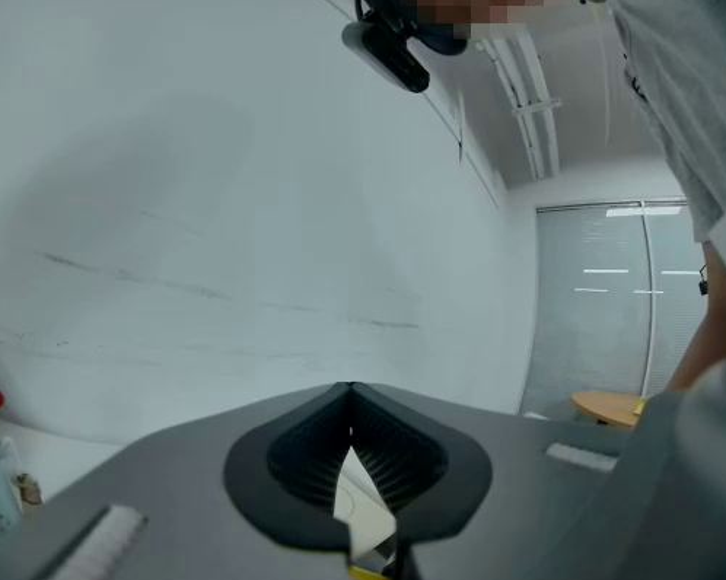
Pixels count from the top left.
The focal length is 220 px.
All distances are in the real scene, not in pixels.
range the spot at (x=185, y=137) to the spot at (x=458, y=378) = 1543 mm
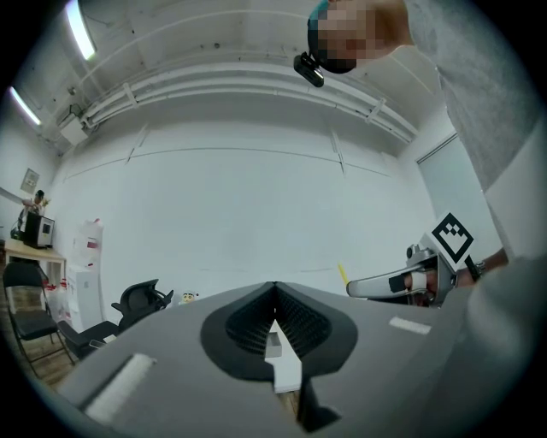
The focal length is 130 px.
range the spot at (x=380, y=251) to the spot at (x=175, y=205) = 1903 mm
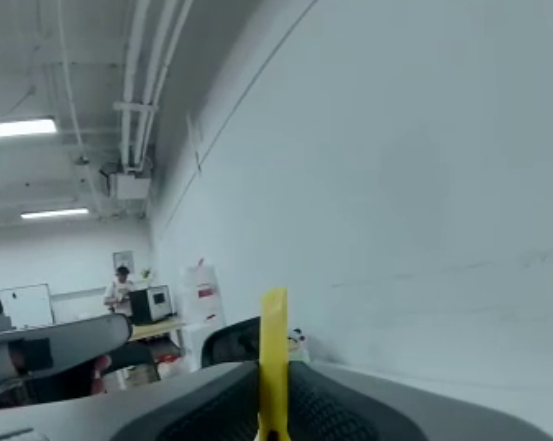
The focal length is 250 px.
range the spot at (x=448, y=71) to the spot at (x=61, y=164) = 5055 mm
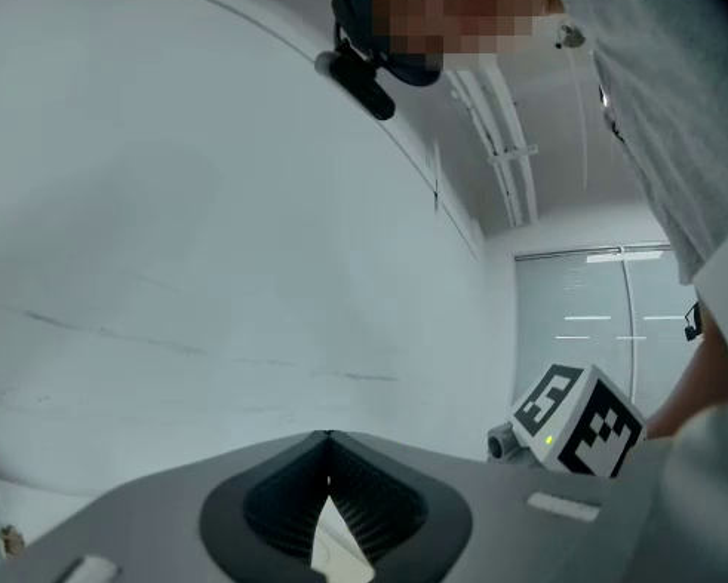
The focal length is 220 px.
range the spot at (x=205, y=441) to the spot at (x=364, y=246) = 688 mm
